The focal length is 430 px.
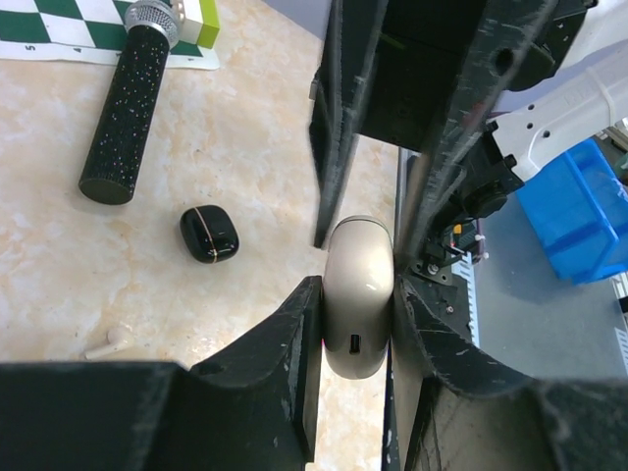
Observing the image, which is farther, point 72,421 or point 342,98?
point 342,98

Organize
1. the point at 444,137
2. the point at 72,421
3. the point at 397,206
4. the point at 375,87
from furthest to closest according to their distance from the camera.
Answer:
the point at 397,206 > the point at 375,87 > the point at 444,137 > the point at 72,421

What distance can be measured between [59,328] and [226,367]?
0.949 feet

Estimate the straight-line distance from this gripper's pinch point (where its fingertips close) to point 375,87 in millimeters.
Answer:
94

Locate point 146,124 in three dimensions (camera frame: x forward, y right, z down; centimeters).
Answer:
(39.2, -14.8, -9.9)

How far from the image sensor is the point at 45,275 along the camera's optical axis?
323 mm

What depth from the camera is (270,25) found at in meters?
0.605

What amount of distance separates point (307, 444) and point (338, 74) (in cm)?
11.5

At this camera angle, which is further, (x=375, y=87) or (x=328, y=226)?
(x=375, y=87)

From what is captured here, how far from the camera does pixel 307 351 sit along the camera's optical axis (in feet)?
0.300

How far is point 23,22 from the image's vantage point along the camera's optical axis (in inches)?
16.19

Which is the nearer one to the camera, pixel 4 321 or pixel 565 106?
pixel 4 321

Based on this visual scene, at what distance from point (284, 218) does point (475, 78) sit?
1.073 ft

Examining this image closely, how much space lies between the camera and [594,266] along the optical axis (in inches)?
24.07

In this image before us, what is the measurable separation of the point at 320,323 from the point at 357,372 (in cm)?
2.1

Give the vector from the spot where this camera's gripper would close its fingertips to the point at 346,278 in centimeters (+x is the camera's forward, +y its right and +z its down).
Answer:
(-2.5, -0.5, -0.7)

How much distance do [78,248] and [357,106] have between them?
28.3 centimetres

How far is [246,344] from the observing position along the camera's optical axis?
90 millimetres

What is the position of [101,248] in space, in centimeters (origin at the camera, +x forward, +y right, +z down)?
(35.1, -16.7, 1.0)

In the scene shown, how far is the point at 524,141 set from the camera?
0.423 m

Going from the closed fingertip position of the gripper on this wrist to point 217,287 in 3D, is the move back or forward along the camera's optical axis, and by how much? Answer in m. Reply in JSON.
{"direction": "forward", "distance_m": 0.234}

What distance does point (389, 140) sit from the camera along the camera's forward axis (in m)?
0.203

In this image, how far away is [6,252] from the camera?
1.046 feet

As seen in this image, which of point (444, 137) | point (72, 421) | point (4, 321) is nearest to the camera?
point (72, 421)

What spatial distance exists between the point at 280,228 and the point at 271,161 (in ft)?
0.282

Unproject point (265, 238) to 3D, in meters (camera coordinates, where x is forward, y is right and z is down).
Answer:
(0.431, -0.047, 0.003)

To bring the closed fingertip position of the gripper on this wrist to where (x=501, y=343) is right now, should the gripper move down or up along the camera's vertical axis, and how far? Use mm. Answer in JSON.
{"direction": "down", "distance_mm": 120}
